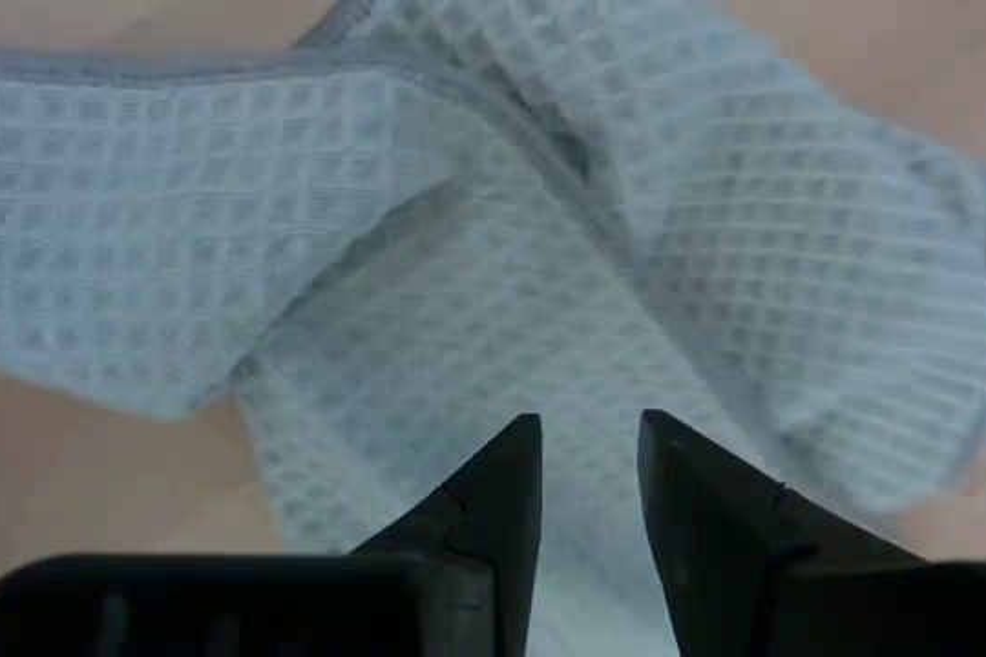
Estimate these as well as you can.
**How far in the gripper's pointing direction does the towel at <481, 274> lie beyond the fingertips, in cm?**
About 3.1 centimeters.

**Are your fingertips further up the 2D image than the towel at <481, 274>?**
No.

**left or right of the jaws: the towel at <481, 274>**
Left, I think.

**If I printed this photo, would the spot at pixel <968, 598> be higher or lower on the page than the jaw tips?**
The spot at pixel <968, 598> is lower in the photo.

